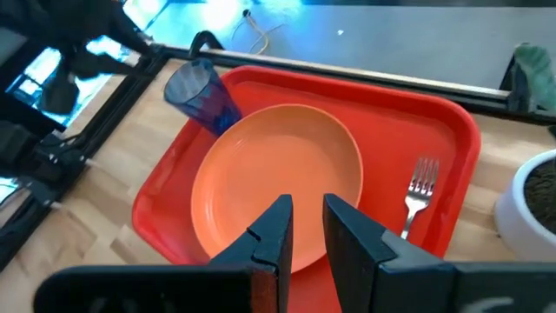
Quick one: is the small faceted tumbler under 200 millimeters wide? yes
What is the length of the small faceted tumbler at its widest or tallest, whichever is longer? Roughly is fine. about 121 millimeters
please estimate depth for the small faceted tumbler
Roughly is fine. about 441 millimeters
